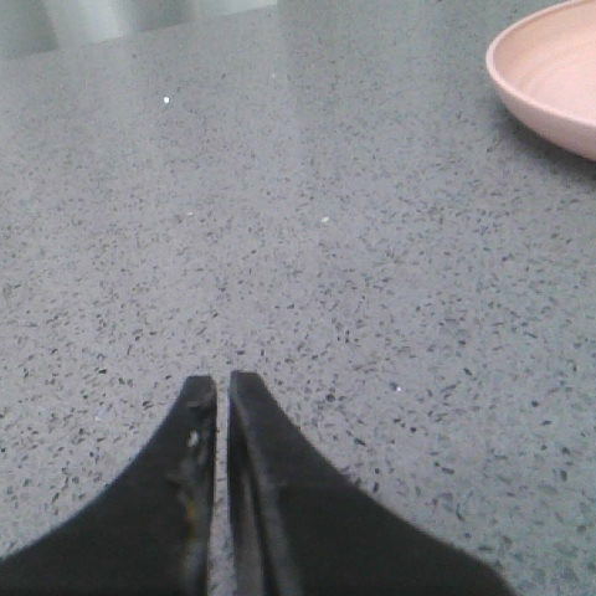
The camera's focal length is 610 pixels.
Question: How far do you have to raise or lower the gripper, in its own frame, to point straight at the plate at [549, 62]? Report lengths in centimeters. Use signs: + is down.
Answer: -6

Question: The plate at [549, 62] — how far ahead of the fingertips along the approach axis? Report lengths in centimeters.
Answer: 24

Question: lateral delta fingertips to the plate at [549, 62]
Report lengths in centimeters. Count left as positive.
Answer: -18

